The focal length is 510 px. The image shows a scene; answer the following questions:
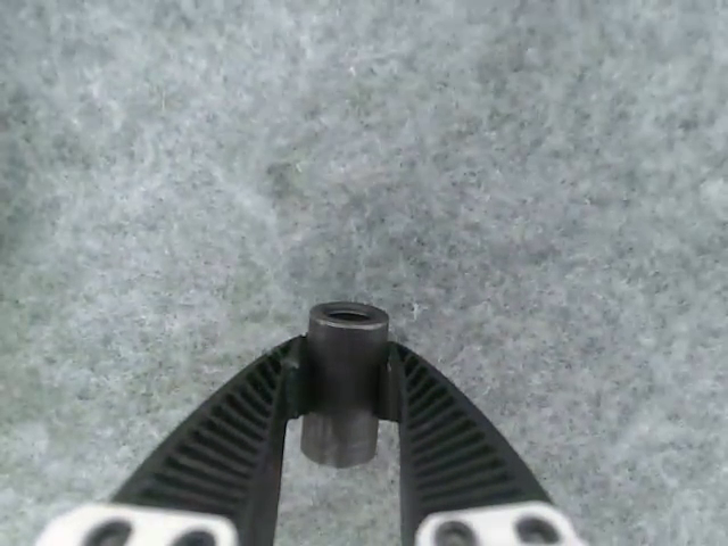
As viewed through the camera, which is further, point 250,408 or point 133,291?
point 133,291

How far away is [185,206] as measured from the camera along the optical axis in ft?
0.49

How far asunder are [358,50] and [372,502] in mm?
131

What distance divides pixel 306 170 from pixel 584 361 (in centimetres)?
9.8

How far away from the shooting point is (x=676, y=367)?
15.0cm

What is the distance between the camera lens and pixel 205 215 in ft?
0.49

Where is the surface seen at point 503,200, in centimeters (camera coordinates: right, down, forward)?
(3.7, -2.1, 14.8)

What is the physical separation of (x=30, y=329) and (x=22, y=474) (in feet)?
0.15

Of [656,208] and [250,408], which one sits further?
[656,208]

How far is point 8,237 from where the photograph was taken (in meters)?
0.15

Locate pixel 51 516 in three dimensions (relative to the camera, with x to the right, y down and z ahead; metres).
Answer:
(-0.098, 0.074, 0.155)

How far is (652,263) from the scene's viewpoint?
5.83 inches

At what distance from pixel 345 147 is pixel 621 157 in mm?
79

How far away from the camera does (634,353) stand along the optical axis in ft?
0.49

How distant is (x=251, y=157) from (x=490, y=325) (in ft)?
0.28

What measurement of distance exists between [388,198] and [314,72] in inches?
1.63

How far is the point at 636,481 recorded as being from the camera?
15.1cm

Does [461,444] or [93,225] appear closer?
[461,444]

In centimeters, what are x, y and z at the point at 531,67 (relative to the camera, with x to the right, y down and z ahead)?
(4.4, -5.8, 14.5)

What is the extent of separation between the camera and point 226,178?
0.15 meters

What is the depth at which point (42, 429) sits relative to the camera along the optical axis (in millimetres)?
154
